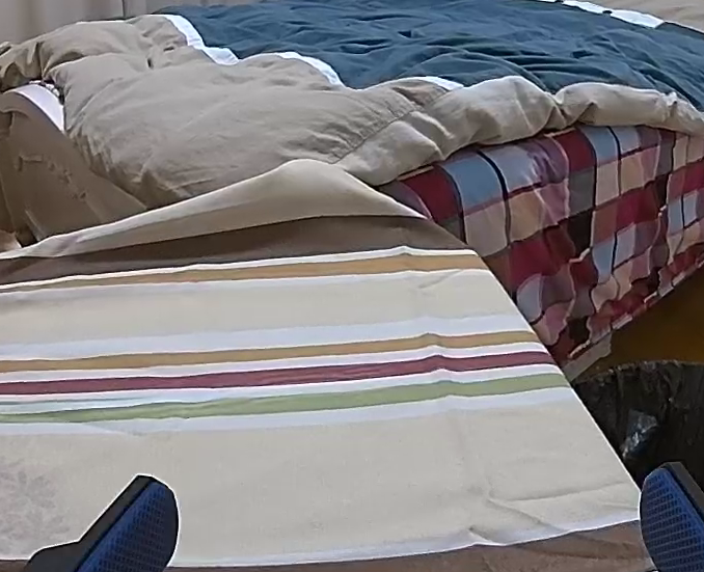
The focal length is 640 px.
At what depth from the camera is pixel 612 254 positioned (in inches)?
34.89

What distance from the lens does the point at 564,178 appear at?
2.421 feet

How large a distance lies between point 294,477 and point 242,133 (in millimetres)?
369

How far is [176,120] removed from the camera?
2.008 ft

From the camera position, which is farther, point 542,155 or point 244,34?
point 244,34

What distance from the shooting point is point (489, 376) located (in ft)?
1.058

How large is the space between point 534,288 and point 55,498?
62.5cm

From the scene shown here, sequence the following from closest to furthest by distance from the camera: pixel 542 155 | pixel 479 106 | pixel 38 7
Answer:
pixel 479 106
pixel 542 155
pixel 38 7

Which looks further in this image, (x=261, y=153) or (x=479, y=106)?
(x=479, y=106)

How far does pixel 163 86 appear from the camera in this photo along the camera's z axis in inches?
27.25

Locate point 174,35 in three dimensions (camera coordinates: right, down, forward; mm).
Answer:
(-324, -450, 1059)

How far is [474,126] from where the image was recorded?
24.47 inches

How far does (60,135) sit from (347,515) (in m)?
0.756

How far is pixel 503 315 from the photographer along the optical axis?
370mm

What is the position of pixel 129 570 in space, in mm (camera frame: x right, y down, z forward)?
(-37, 46, 92)

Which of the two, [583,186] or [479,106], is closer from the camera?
[479,106]

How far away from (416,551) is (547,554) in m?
0.052

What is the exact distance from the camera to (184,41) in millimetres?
1046

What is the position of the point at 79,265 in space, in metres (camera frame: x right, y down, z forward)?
(-0.199, -0.016, 0.436)

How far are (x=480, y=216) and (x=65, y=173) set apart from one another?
0.773m

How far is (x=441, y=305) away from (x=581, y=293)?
21.30 inches

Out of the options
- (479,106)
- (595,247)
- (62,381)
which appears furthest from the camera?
(595,247)

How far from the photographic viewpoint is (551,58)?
77.5 centimetres
